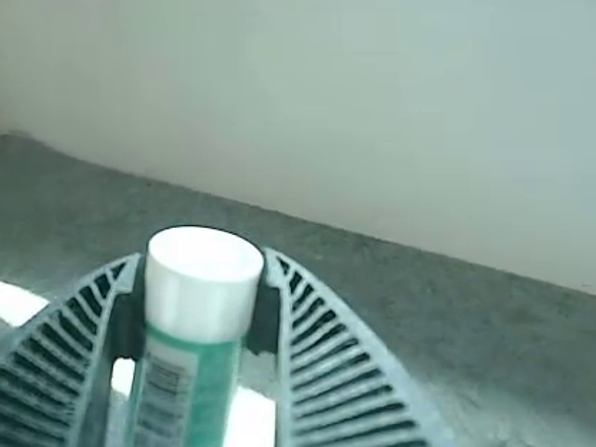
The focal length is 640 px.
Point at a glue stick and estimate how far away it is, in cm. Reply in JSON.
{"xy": [202, 271], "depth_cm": 11.7}
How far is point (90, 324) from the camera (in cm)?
10.9
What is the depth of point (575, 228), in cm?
41.7
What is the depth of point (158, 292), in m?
0.119
